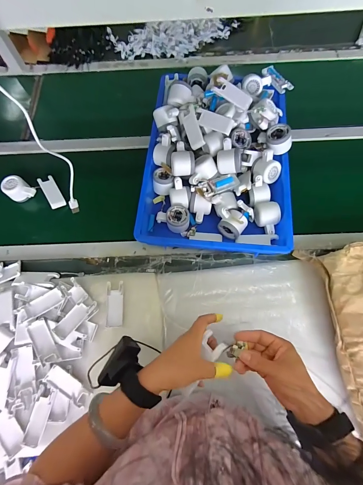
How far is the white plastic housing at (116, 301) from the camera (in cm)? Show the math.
Endpoints: (119, 281), (118, 326)
Physical size ≈ 10.7 cm
Apparent size = √((119 - 118)² + (326 - 281)²) = 45 px
Focal length ≈ 250 px
Depth = focal length × physical size / apparent size = 250 × 10.7 / 45 = 59.4 cm
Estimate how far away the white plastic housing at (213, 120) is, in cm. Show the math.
Endpoints: (196, 112), (233, 126)
Physical size ≈ 9.9 cm
Apparent size = √((233 - 196)² + (126 - 112)²) = 40 px
Depth = focal length × physical size / apparent size = 250 × 9.9 / 40 = 61.9 cm
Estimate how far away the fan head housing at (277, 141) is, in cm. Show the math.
Endpoints: (278, 123), (278, 155)
Physical size ≈ 8.2 cm
Apparent size = 155 - 123 = 32 px
Depth = focal length × physical size / apparent size = 250 × 8.2 / 32 = 64.1 cm
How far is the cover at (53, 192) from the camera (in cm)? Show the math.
Endpoints: (39, 178), (56, 209)
Physical size ≈ 9.8 cm
Apparent size = √((56 - 39)² + (209 - 178)²) = 35 px
Depth = focal length × physical size / apparent size = 250 × 9.8 / 35 = 70.0 cm
